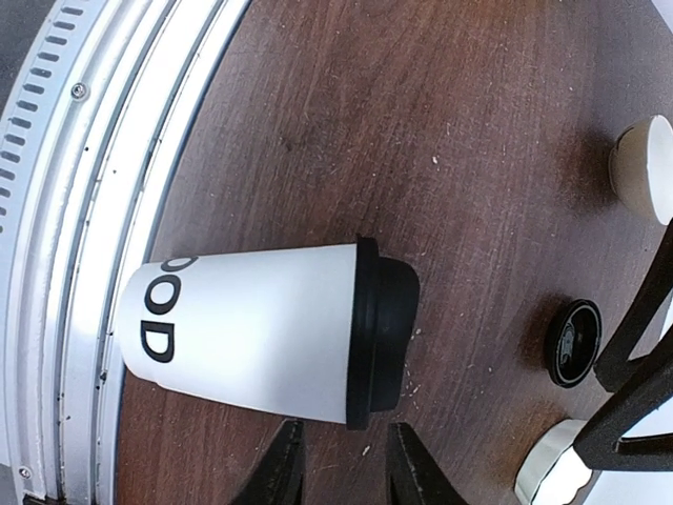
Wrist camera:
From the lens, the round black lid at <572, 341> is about 30.6 cm away.
